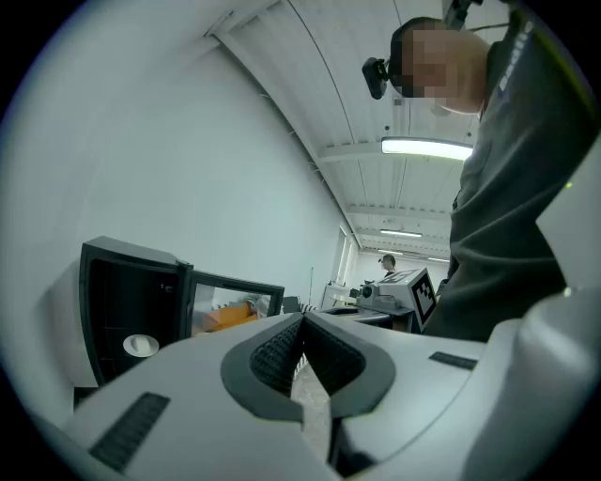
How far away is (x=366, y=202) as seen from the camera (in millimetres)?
2811

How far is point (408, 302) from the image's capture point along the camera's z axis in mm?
142

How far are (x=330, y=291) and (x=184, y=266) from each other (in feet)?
9.277

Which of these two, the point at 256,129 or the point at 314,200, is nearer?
the point at 256,129

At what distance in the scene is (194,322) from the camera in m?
0.413

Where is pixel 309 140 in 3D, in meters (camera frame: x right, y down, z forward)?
(0.088, -1.303, 1.593)

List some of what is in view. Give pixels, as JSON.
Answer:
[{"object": "plate", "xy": [143, 346]}, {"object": "fridge", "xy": [123, 309]}]

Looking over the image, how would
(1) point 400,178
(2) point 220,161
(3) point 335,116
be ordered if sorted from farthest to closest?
(1) point 400,178 → (3) point 335,116 → (2) point 220,161

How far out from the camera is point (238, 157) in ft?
3.430

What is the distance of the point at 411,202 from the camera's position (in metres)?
2.291

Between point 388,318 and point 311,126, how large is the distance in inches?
82.89

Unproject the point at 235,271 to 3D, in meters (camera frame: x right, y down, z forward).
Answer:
(-0.596, 0.260, 1.174)

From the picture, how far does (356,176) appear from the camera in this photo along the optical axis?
219.4 cm

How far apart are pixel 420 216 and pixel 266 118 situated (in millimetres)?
3122

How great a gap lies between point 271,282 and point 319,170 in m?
1.795

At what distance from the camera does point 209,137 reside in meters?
0.810

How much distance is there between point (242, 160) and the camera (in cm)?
108.6

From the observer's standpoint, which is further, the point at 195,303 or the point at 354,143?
the point at 354,143
